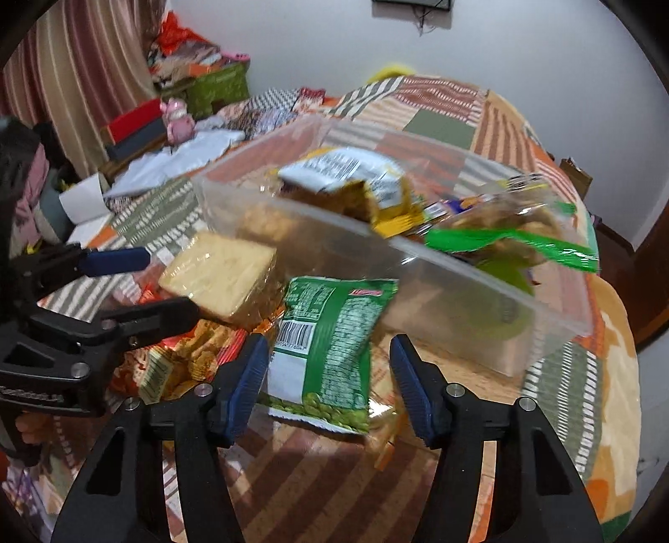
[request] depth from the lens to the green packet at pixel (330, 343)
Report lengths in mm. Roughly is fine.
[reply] 109
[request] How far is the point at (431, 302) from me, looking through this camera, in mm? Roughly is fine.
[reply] 126
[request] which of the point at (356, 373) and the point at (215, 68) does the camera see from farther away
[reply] point at (215, 68)
